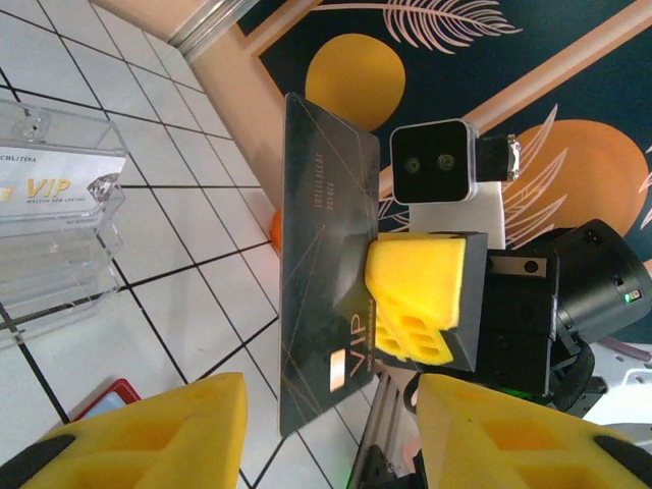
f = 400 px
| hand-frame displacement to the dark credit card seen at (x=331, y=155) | right 0.0 inches, then up 1.8 inches, then forward 1.8 inches |
